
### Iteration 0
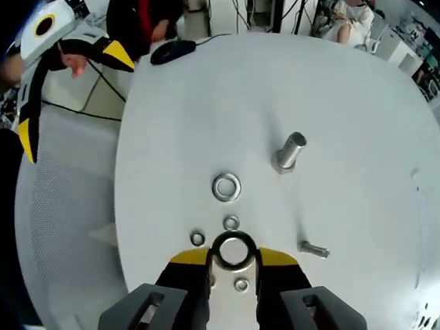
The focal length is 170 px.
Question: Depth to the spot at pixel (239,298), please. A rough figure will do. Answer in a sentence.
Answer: I'd estimate 15 cm.


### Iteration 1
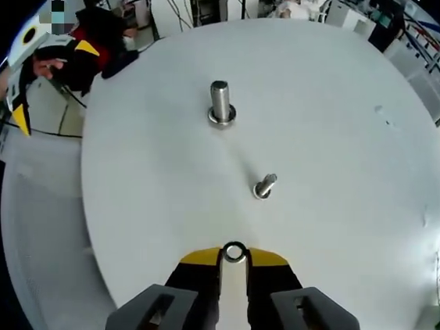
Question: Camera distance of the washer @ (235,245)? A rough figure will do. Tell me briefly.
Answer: Maybe 12 cm.

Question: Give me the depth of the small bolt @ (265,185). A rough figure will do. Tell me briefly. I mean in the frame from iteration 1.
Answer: About 14 cm from the camera.

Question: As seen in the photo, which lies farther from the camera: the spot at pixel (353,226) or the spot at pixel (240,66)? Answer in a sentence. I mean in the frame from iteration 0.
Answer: The spot at pixel (240,66) is more distant.


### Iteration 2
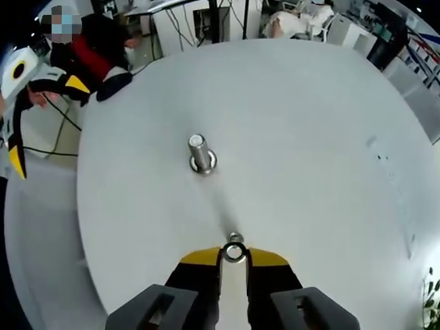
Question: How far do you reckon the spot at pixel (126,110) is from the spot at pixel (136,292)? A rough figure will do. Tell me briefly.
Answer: Roughly 33 cm.

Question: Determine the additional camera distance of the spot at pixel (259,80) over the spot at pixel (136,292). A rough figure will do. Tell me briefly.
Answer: Approximately 15 cm.

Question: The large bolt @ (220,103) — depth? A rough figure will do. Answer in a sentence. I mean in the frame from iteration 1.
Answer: It's about 17 cm away.

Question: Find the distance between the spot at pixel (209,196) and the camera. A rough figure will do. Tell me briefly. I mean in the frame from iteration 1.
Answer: Roughly 18 cm from the viewpoint.

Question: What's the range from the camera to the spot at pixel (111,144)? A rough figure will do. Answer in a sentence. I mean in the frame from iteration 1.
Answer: I'd estimate 23 cm.

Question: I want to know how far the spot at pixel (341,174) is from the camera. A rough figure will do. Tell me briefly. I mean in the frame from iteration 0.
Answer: Roughly 19 cm.

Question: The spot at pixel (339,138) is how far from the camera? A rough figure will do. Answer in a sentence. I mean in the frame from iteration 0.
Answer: That's 21 cm.

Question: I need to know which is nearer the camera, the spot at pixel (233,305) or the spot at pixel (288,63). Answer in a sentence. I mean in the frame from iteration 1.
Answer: The spot at pixel (233,305) is closer.

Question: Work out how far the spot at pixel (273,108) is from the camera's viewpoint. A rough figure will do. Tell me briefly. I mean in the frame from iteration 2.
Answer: Around 27 cm.

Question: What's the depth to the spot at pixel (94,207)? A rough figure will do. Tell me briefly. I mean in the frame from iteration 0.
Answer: Roughly 21 cm.

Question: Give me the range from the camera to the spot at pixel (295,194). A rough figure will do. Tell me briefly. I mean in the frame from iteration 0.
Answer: 19 cm from the camera.

